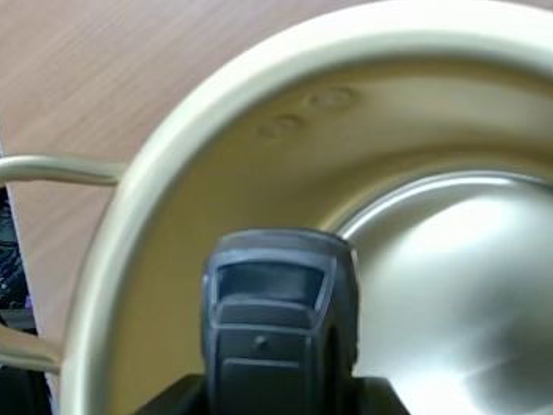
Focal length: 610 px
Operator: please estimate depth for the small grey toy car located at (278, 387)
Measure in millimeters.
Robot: 102 mm
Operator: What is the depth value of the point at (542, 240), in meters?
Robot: 0.152 m
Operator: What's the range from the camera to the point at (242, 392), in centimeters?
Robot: 10.4 cm
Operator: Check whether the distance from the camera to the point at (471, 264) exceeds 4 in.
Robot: yes
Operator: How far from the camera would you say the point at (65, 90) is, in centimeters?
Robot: 27.5 cm
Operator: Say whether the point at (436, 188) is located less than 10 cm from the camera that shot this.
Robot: no
